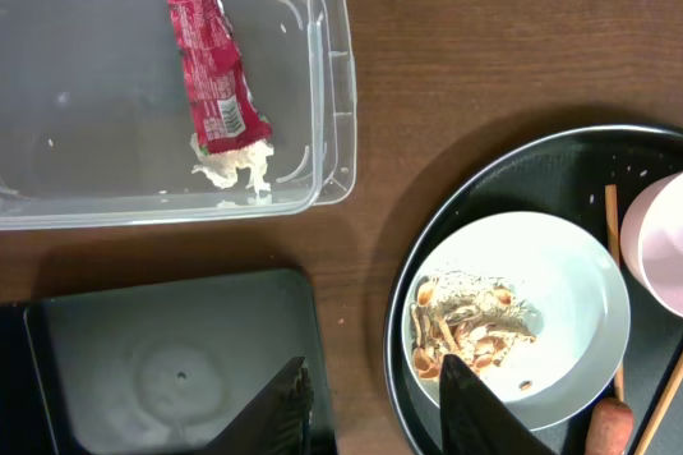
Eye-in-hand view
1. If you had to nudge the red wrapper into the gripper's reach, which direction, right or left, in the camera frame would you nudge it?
Right.
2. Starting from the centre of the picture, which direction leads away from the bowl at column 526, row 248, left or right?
Left.
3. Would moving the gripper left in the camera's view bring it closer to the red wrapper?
Yes.
